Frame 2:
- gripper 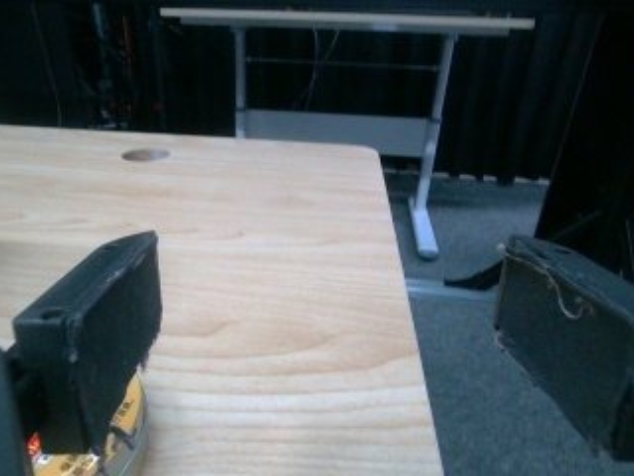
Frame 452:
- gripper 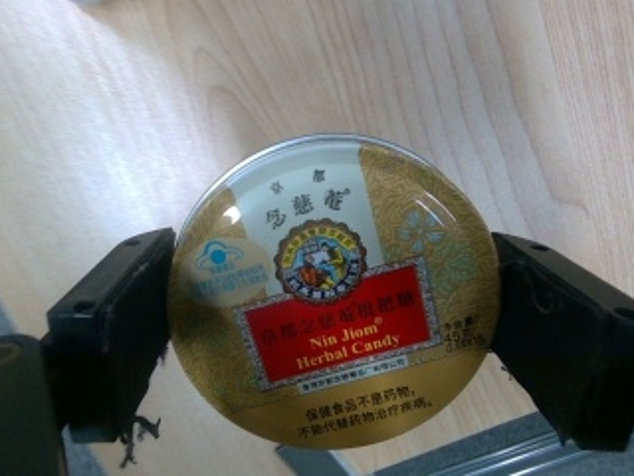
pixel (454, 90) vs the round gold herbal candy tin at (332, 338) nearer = The round gold herbal candy tin at (332, 338).
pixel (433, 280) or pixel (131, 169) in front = Pixel (433, 280).
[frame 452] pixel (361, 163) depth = 79 mm.
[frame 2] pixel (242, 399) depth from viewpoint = 173 mm.
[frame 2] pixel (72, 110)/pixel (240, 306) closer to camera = Pixel (240, 306).
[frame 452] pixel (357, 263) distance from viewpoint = 84 mm.
